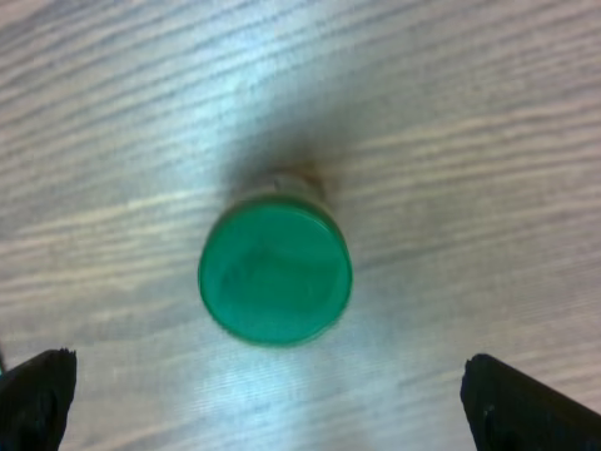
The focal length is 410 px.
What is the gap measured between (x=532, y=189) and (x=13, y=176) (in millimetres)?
314

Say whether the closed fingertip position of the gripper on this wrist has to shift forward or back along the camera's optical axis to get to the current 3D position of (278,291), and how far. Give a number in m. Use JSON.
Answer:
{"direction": "forward", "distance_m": 0.065}

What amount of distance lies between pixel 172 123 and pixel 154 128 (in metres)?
0.011

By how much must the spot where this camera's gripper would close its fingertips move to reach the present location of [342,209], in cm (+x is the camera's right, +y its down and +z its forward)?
(3.2, -4.4, 15.4)

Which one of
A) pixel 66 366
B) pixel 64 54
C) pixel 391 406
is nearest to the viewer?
pixel 66 366

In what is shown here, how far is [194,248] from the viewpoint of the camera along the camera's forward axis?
0.825 feet

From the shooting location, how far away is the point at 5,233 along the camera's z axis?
242mm

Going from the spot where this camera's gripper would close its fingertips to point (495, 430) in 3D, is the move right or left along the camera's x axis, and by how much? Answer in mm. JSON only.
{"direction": "right", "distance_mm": 47}

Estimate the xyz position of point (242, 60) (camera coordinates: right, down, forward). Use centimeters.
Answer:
(-3.2, -9.1, 22.2)

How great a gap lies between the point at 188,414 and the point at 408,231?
0.200 meters

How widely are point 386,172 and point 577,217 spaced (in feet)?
0.399

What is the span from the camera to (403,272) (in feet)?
0.862

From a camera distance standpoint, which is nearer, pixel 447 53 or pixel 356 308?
pixel 447 53

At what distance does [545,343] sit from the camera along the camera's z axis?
0.282m

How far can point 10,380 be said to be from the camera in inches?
2.81

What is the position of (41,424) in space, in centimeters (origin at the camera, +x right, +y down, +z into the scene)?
(-5.4, 4.1, 8.0)

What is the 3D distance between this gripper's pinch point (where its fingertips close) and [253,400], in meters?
0.212

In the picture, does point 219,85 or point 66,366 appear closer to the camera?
point 66,366

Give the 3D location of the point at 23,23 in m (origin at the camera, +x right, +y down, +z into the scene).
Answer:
(-0.153, -0.112, 0.210)

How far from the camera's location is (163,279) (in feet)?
0.841

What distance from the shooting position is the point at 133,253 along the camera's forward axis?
0.250 m

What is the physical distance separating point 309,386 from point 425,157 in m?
0.171

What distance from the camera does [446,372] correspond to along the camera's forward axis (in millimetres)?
285

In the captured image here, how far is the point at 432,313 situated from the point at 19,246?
27.0 centimetres

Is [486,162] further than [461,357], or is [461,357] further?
[461,357]

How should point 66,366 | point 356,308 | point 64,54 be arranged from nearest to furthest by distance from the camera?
point 66,366 → point 64,54 → point 356,308

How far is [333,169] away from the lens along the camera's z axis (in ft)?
0.794
